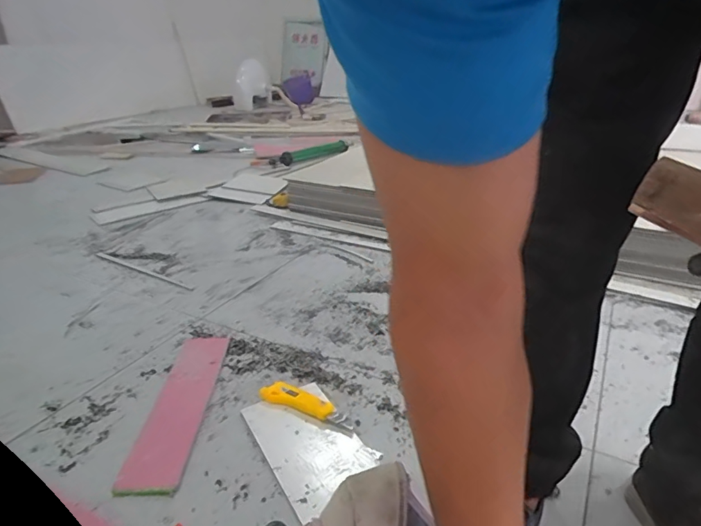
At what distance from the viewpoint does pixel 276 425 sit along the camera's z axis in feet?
2.39

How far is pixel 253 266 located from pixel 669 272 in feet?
3.17

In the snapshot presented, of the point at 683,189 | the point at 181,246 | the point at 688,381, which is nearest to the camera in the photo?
the point at 683,189

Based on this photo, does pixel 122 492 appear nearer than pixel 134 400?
Yes

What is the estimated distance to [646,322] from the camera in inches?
39.31

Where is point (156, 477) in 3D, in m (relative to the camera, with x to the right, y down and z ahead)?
(-0.256, 0.284, 0.635)

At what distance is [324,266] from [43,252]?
26.20 inches

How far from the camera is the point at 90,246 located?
1202 millimetres

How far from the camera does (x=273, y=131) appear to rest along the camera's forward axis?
8.116ft

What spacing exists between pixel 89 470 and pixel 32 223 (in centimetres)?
84.6

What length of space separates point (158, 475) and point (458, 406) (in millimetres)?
524

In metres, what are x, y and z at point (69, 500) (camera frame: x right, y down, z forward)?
(-0.347, 0.294, 0.594)

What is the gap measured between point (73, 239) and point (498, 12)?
1.31 m

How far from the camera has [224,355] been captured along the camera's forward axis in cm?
87.0

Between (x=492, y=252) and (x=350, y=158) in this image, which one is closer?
(x=492, y=252)

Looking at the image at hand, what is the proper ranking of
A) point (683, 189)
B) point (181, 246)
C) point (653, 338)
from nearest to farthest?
1. point (683, 189)
2. point (653, 338)
3. point (181, 246)

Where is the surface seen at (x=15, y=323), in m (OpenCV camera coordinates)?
(-0.598, 0.108, 0.859)

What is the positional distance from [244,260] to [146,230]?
32.1 cm

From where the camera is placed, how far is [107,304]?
38.83 inches

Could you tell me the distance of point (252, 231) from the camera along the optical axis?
4.598 feet

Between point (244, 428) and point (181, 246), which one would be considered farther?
point (181, 246)

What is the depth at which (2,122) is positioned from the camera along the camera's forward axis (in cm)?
202.2

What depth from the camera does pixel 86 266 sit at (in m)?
1.11
